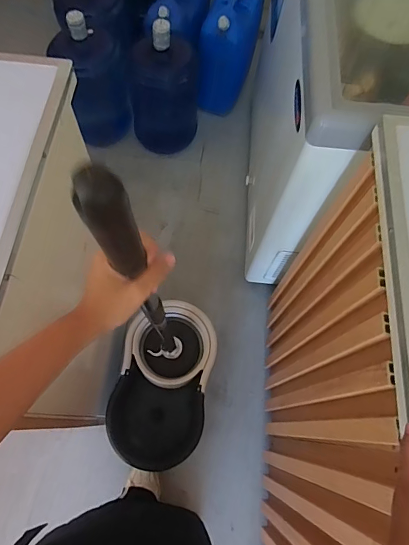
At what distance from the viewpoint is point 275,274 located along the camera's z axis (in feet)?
4.17

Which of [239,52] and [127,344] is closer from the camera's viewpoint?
[127,344]

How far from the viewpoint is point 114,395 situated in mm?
1073

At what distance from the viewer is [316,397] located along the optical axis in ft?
2.58

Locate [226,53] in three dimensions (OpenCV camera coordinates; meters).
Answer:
(0.081, -0.811, 1.437)

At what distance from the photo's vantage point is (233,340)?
134.7 cm

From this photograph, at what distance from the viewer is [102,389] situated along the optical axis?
1.07 m

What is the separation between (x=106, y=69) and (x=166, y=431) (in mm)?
1219

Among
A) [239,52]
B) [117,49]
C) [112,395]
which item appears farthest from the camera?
[239,52]

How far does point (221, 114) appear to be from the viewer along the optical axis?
1.68 m

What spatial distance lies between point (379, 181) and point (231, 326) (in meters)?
0.87

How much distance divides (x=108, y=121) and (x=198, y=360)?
912mm

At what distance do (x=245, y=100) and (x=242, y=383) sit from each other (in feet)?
3.93

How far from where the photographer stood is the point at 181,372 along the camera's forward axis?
44.67 inches

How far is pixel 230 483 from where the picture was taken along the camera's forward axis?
1.21 m

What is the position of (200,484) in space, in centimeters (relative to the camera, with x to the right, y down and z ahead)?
(-1.4, 64.7, 119.0)

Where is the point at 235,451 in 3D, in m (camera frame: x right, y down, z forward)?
(0.095, 0.566, 1.239)

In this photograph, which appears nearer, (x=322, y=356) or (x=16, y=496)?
(x=322, y=356)

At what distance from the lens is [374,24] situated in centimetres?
191.7

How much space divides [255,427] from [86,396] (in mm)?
551

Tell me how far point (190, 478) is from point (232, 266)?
0.71 m

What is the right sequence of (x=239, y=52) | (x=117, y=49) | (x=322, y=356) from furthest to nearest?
(x=239, y=52)
(x=117, y=49)
(x=322, y=356)

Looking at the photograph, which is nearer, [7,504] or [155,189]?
[7,504]
